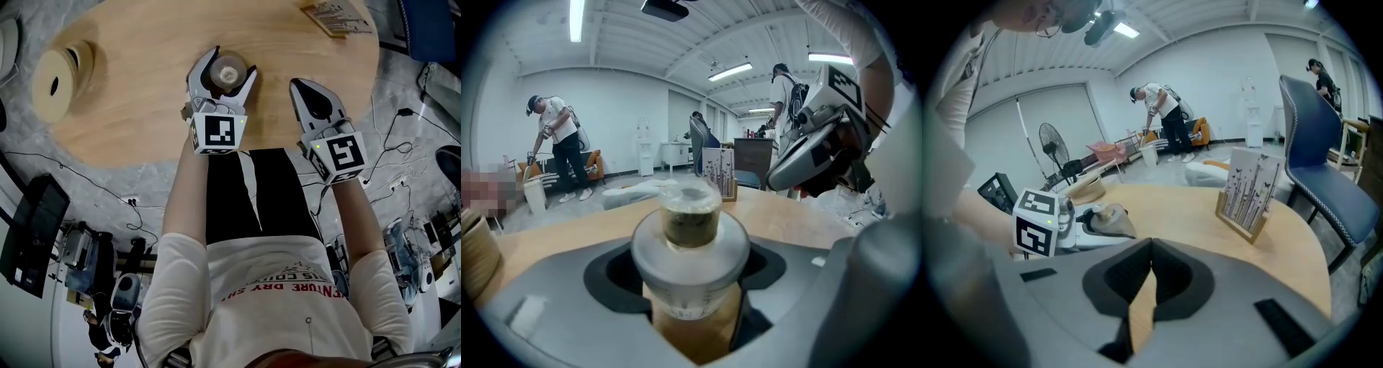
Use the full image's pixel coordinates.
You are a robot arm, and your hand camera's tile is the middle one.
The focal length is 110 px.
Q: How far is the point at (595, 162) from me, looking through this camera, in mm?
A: Somewhere near 1619 mm.
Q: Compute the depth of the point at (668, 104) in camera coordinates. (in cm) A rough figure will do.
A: Its depth is about 300 cm.
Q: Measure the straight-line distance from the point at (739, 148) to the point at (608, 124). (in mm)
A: It comes to 2836 mm.
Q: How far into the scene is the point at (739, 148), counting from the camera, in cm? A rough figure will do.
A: That's 128 cm.
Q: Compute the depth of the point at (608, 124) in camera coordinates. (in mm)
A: Somewhere near 2040 mm.
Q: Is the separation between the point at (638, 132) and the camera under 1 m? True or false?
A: false
